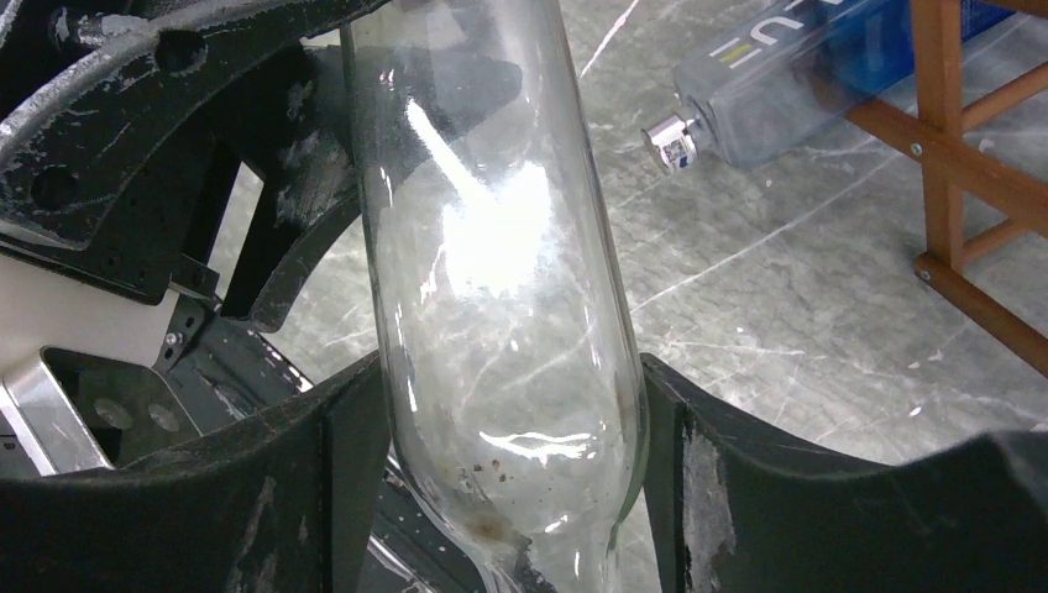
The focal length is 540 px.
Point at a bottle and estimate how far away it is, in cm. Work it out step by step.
Location: (511, 361)
Edge pixels: (375, 316), (620, 279)
Size in pixels = sqrt((620 - 375)**2 + (316 - 279)**2) = 248 px
Actual size ~ 6.0 cm
Depth = focal length * actual size / size in pixels = 540 * 6.0 / 248 = 13.1 cm
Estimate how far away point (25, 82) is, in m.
0.09
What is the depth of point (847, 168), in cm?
37.7
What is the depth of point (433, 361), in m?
0.12
